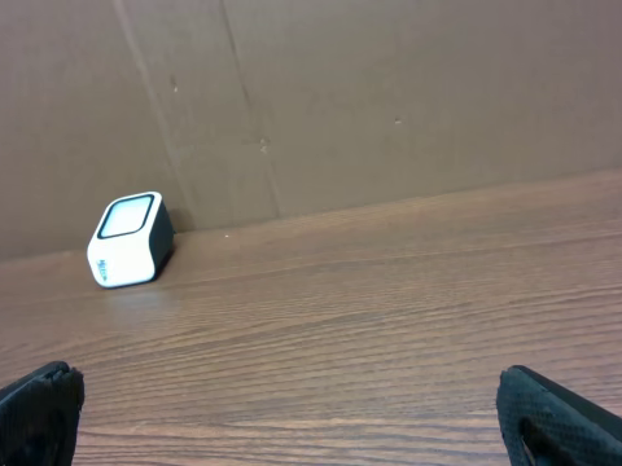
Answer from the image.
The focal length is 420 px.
> How long would a straight line from pixel (515, 418) to pixel (99, 66) be in cm?
Pixel (515, 418) and pixel (99, 66) are 67 cm apart.
> How long would a straight line from pixel (218, 352) to pixel (215, 430) be in cm?
Pixel (218, 352) and pixel (215, 430) are 9 cm apart.
> How long would a straight line from pixel (141, 89) to pixel (122, 168) be in cm?
Pixel (141, 89) and pixel (122, 168) are 13 cm apart.
> What depth does the camera see pixel (99, 66) at in cm?
From the viewpoint of this photo, pixel (99, 66) is 59 cm away.
> Would you say pixel (218, 352) or pixel (376, 25) is farther from the camera?
When pixel (218, 352) and pixel (376, 25) are compared by camera distance, the farther is pixel (376, 25).
